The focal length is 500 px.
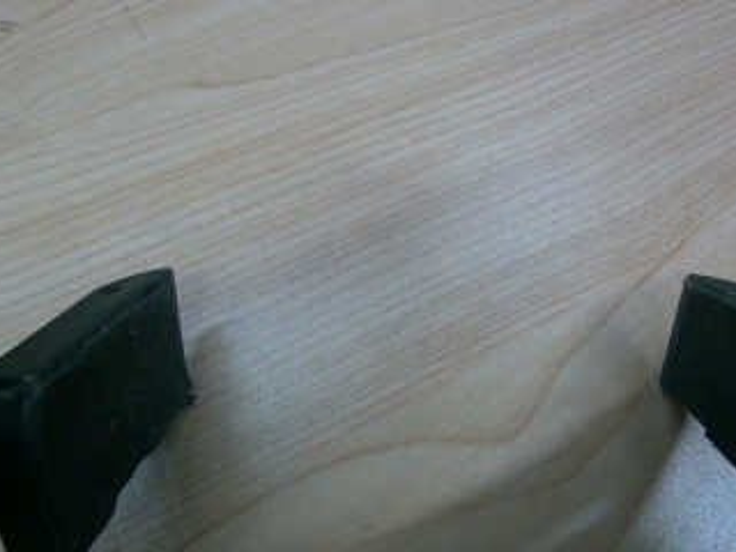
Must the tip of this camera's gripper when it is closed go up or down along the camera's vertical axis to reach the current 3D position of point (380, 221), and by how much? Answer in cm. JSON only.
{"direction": "up", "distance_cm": 2.1}

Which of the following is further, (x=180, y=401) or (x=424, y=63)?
(x=424, y=63)

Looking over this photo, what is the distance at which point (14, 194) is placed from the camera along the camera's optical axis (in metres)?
0.125

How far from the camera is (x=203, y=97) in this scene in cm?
13.7

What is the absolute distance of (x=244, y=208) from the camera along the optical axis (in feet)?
0.402

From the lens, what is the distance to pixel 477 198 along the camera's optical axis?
12.3cm

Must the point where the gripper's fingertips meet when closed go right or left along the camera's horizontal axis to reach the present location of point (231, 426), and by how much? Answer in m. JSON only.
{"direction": "left", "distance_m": 0.039}

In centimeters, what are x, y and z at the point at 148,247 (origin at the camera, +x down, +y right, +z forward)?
(-0.7, -5.2, 11.8)

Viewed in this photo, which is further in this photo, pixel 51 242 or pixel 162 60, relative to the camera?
pixel 162 60

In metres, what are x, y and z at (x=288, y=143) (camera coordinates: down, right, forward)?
(-0.034, -0.021, 0.130)

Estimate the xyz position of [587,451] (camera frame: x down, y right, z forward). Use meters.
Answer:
(0.035, 0.044, 0.098)

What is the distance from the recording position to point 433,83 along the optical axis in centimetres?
13.8

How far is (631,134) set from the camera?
13.0cm

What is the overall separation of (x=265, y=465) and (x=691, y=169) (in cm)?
12.5

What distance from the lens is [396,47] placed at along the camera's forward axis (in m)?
0.144

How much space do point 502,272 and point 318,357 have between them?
4.6 centimetres

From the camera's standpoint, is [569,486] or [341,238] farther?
[341,238]

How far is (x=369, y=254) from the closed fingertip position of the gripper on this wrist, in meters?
0.017

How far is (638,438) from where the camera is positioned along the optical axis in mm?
99

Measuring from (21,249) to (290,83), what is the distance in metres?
0.079

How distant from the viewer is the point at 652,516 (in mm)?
93

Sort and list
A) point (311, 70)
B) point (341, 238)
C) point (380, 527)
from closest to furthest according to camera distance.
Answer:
point (380, 527), point (341, 238), point (311, 70)

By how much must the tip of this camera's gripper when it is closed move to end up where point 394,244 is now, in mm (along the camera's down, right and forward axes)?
(-15, -6, 4)

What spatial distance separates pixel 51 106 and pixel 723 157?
179 mm

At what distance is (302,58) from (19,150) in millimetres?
78

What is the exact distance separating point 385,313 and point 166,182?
0.065 meters

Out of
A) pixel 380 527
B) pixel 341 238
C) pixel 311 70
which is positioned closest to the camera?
pixel 380 527
